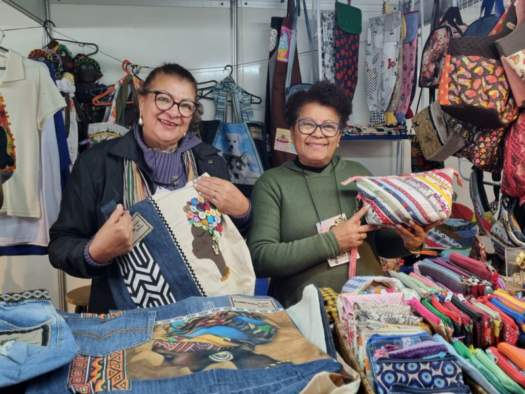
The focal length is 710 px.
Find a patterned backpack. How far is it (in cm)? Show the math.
Location: (440, 47)
Edges: (422, 87), (456, 6)
Size in pixels = √((456 − 422)² + (87 − 6)²) = 88 px
Actual size ≈ 29.7 cm
Distance from the camera = focal length × actual size ÷ size in pixels = 710 × 29.7 ÷ 88 = 239.6 cm
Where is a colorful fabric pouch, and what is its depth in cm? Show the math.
Location: (407, 197)
Edges: (358, 201), (462, 185)
Size in pixels = √((462 − 358)² + (201 − 185)²) = 105 px
Actual size ≈ 25.9 cm
Distance from the camera = focal length × actual size ÷ size in pixels = 710 × 25.9 ÷ 105 = 175.1 cm
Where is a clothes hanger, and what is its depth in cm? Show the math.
Location: (68, 41)
Edges: (42, 26), (98, 52)
Size in pixels = √((98 − 42)² + (52 − 26)²) = 62 px
Actual size ≈ 26.0 cm
Distance from the camera = focal length × actual size ÷ size in pixels = 710 × 26.0 ÷ 62 = 297.7 cm
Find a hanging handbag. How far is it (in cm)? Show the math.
Location: (477, 80)
Edges: (477, 125), (511, 4)
Size in pixels = √((511 − 477)² + (125 − 4)²) = 126 px
Actual size ≈ 33.8 cm
Distance from the camera = focal length × actual size ÷ size in pixels = 710 × 33.8 ÷ 126 = 190.5 cm
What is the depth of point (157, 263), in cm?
165.4
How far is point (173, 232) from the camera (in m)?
1.660
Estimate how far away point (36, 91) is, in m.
2.478
